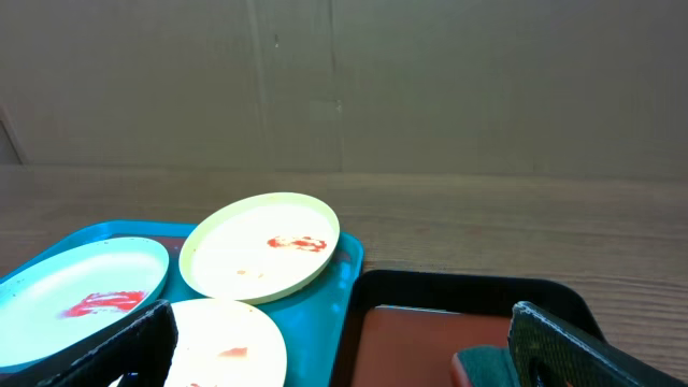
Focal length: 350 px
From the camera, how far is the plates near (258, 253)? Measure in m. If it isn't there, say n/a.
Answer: 0.413
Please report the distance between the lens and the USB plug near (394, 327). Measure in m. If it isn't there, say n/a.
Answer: n/a
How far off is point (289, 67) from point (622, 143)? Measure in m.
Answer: 0.540
